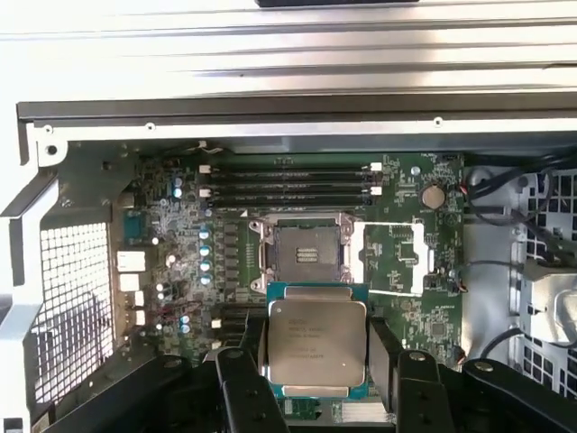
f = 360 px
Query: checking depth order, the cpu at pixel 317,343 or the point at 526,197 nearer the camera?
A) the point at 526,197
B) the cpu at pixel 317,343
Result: B) the cpu at pixel 317,343
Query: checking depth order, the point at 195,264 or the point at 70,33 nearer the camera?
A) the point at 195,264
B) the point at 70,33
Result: B) the point at 70,33
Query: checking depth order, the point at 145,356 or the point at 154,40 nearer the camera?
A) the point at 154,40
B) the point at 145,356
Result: A) the point at 154,40
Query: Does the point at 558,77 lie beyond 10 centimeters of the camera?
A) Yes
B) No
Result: A) Yes
